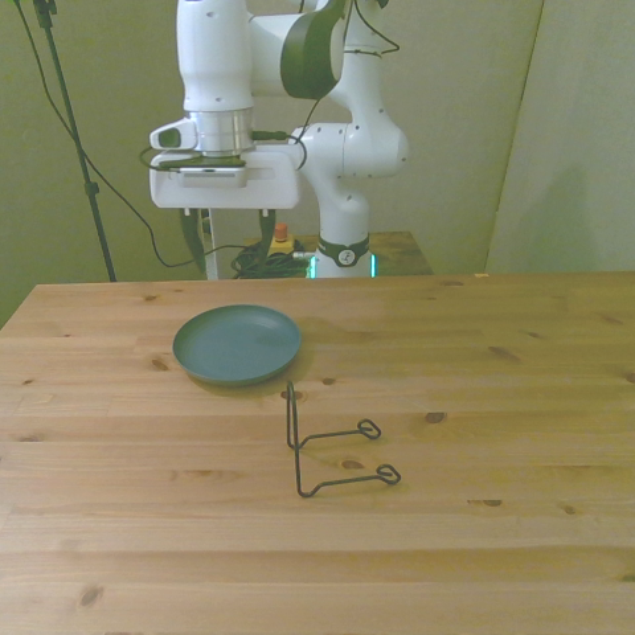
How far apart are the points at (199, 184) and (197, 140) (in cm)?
6.5
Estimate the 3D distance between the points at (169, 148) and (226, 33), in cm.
15.0
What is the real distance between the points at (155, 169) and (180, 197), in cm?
4.7
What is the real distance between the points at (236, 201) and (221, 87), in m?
0.142
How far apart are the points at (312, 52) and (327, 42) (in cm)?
2.1
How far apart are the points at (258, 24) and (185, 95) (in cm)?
12.8
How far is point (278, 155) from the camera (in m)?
0.649
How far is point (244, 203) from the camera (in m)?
0.687
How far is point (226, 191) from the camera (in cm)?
68.3
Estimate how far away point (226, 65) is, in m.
0.591
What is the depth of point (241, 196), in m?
0.683
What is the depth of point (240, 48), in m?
0.593
